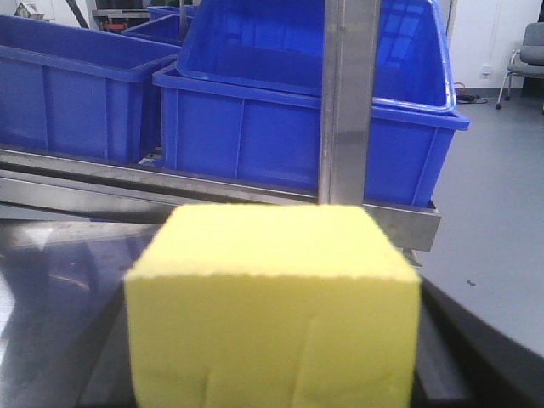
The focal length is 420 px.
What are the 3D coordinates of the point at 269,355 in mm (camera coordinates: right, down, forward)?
(0, 30, 77)

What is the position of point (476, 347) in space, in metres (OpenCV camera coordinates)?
(0.037, 0.029, 0.078)

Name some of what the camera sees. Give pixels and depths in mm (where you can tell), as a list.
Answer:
- office chair (527, 51)
- yellow foam block (272, 314): 74 mm

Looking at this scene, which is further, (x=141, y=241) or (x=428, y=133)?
(x=428, y=133)

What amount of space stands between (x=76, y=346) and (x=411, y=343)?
2.60 inches

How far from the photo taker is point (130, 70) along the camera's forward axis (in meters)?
0.632

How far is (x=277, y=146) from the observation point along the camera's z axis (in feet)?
2.158

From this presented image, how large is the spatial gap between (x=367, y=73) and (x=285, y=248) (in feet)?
1.624

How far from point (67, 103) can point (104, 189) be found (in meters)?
0.146

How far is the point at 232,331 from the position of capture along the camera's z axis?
75 millimetres

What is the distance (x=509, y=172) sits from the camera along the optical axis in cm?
289.2

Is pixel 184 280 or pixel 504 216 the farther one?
pixel 504 216

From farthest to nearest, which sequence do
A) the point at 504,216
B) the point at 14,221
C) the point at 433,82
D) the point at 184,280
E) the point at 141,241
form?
the point at 504,216, the point at 433,82, the point at 14,221, the point at 141,241, the point at 184,280

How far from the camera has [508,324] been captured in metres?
1.546

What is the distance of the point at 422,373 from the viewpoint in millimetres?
83

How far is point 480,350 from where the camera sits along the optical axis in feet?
0.251

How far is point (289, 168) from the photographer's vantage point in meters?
0.670

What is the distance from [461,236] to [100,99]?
1.939 m
